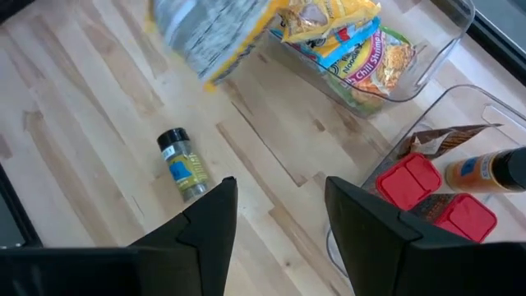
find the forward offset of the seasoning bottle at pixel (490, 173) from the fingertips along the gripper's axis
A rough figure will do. The seasoning bottle at pixel (490, 173) is 17 cm ahead.
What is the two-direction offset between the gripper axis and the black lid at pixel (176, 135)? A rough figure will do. The sideways and vertical offset from the gripper's axis to the black lid at pixel (176, 135) is 13 cm left and 6 cm down.
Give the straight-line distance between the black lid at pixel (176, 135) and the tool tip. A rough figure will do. Around 30 cm to the black lid at pixel (176, 135).
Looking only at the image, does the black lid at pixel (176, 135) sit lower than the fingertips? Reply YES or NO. NO.
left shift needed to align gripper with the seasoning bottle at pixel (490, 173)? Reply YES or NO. NO
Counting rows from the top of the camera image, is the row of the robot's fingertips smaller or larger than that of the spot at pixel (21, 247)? The row number is smaller for the robot's fingertips.
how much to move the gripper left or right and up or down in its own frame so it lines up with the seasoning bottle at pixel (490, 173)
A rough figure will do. The sideways and vertical offset from the gripper's axis to the seasoning bottle at pixel (490, 173) is 24 cm right and 7 cm down.
